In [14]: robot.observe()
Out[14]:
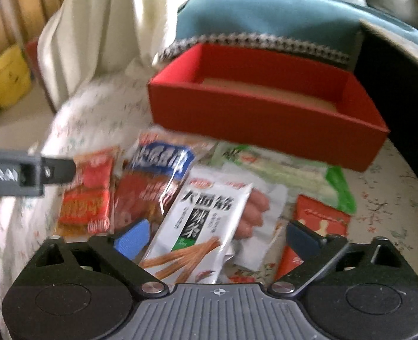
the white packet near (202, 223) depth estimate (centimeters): 16.6
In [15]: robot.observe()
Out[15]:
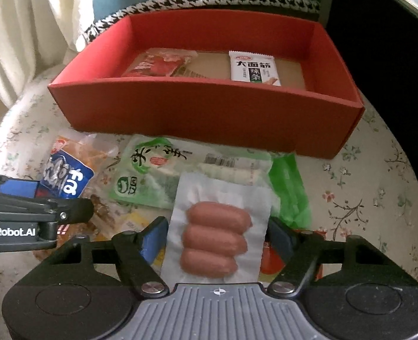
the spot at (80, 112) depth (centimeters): 19.5
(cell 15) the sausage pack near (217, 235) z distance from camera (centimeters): 13.1
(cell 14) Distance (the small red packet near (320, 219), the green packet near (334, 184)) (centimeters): 5.6
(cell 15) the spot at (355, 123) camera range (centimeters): 14.3
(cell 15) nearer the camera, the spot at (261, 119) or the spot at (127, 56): spot at (261, 119)
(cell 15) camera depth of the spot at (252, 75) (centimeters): 23.9
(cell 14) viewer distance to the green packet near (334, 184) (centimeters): 21.9
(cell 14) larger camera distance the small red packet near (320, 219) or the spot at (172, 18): spot at (172, 18)
